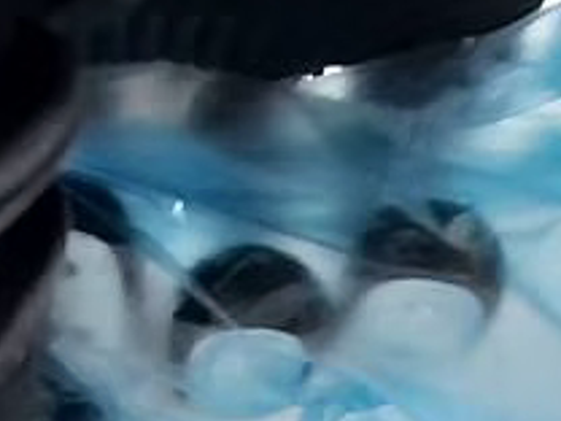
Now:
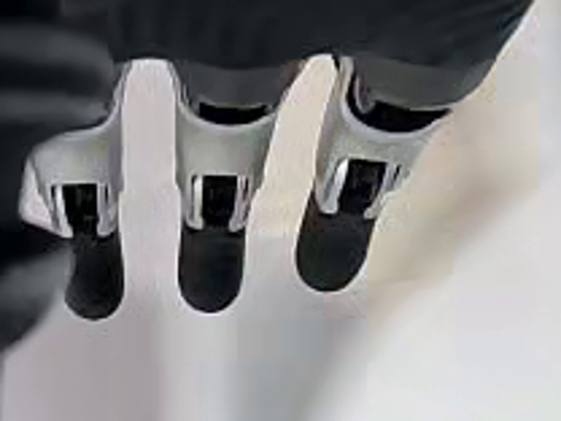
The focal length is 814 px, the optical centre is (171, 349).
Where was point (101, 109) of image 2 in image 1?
on the gripper
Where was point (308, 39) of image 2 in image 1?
on the gripper
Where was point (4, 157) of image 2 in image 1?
on the gripper
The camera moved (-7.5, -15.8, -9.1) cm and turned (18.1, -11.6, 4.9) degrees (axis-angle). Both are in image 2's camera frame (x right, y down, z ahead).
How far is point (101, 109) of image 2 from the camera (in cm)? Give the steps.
Match in image 1: it moves with the camera, so can't triangulate
Depth by eye ~ 6.8 cm
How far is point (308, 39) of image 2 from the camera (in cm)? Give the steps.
Match in image 1: it moves with the camera, so can't triangulate
Depth by eye ~ 8.1 cm
